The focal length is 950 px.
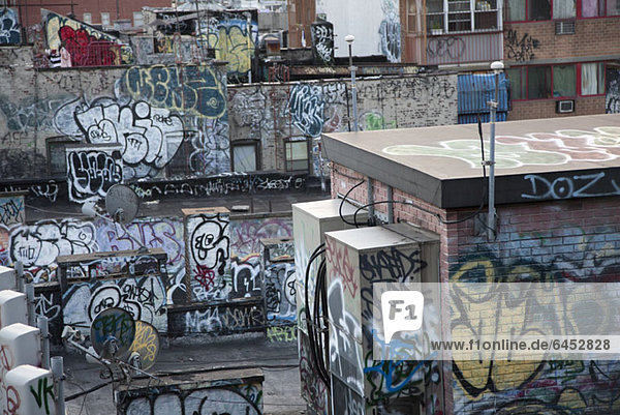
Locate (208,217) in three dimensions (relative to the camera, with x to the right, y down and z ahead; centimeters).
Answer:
(-210, 21, 1955)

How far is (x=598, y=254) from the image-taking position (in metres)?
9.39

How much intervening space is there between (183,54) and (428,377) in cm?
2458

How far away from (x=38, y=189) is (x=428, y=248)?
746 inches

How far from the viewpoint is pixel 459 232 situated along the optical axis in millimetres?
8984

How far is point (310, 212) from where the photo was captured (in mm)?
11383

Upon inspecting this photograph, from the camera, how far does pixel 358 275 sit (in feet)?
29.9

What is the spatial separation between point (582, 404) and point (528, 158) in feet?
8.41

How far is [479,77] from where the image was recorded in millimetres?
32812

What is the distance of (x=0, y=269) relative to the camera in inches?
508

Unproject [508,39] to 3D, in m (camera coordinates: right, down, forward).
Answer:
(7.78, -6.55, 37.09)

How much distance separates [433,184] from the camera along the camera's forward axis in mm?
8953

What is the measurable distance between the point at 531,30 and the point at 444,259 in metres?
30.2

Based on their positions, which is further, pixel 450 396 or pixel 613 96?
pixel 613 96

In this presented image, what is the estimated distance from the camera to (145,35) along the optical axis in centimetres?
3538

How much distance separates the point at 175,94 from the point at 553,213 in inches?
818

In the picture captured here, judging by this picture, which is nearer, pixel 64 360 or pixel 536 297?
pixel 536 297

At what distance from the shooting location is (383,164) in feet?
33.7

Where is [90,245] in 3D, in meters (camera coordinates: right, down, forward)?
(-4.64, 0.81, 20.05)

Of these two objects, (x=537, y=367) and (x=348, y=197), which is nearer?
(x=537, y=367)

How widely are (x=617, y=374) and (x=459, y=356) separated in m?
1.77

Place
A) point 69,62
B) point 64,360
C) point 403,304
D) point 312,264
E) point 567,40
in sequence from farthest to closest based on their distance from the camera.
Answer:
point 567,40 > point 69,62 > point 64,360 > point 312,264 > point 403,304

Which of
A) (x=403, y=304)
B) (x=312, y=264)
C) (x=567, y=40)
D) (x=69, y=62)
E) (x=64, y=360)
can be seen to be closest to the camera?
(x=403, y=304)
